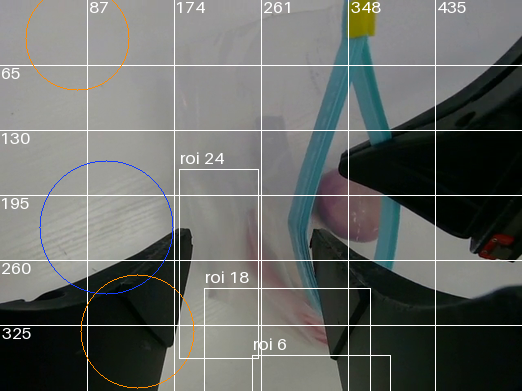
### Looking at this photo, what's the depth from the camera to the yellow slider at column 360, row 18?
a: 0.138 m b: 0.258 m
a

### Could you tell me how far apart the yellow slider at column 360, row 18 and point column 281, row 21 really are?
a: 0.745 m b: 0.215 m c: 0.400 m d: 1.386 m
b

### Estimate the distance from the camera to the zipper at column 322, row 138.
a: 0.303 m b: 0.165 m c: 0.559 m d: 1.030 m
b

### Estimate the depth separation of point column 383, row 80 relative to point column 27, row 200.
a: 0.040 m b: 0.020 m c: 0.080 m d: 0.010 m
c

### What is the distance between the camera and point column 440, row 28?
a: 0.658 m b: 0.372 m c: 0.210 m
b

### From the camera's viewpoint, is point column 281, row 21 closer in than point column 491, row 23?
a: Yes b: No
a

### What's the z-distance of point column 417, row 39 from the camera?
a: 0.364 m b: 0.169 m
a

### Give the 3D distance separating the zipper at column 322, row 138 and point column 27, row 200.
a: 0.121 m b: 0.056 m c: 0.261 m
c

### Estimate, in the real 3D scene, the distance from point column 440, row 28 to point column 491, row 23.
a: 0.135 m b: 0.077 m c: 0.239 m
b

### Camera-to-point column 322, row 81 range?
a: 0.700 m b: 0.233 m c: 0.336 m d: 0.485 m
c

